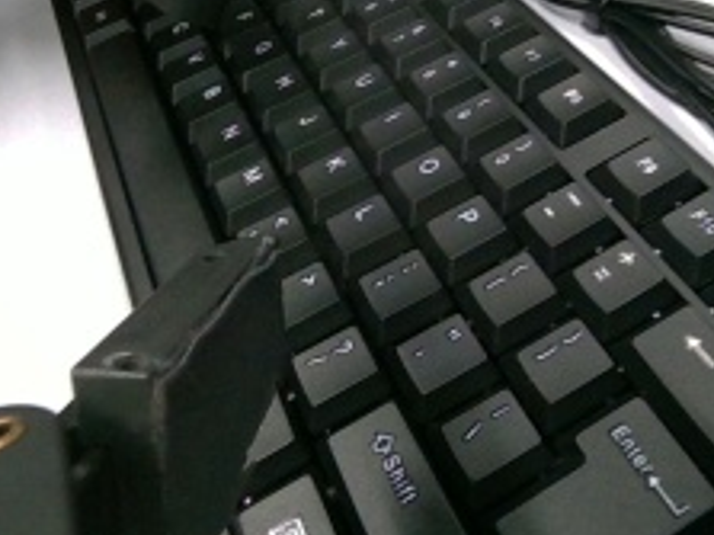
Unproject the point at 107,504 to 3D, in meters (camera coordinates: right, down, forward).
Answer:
(-0.021, 0.020, 0.065)

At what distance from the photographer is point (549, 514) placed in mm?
113

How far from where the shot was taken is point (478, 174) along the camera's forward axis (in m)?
0.16

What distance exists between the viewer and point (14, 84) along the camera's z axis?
0.26 meters

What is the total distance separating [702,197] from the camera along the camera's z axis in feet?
0.45

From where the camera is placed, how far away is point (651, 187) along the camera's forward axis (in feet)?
0.46

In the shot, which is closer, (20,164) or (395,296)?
(395,296)

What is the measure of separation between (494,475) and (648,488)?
2.6 cm

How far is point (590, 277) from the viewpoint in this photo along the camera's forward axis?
0.14 metres

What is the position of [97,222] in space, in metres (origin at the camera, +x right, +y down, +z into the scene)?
(-0.071, -0.013, 0.206)

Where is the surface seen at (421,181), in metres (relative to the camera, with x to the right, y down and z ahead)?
(0.015, -0.020, 0.161)

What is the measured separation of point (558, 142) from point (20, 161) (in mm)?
167

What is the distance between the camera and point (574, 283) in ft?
0.45

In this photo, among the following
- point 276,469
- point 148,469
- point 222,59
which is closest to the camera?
point 148,469

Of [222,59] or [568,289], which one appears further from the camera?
[222,59]

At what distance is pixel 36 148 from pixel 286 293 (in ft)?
0.41

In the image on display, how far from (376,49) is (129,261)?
0.09 m

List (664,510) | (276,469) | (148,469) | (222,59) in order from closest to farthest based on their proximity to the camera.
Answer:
1. (148,469)
2. (664,510)
3. (276,469)
4. (222,59)

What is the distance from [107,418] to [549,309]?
9.2cm

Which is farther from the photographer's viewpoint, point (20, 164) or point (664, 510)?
point (20, 164)

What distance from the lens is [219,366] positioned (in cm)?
7.5

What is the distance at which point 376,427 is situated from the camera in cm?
13.1

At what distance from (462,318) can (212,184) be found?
0.07 meters
